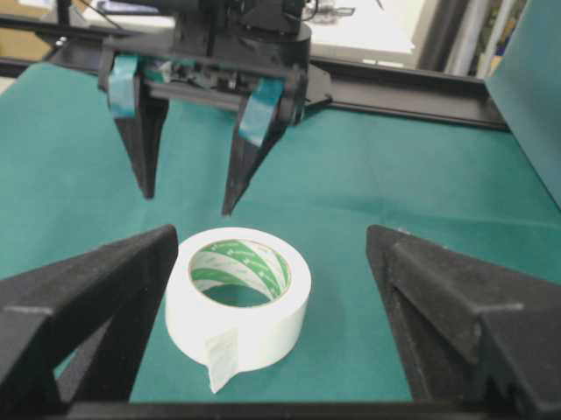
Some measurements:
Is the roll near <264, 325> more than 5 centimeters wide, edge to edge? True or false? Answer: True.
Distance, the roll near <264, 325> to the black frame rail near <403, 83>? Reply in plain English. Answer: The real-world distance between the roll near <264, 325> and the black frame rail near <403, 83> is approximately 65.7 centimeters.
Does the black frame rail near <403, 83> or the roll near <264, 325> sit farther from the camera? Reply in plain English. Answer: Comparing how far the black frame rail near <403, 83> and the roll near <264, 325> are from the camera, the farther is the black frame rail.
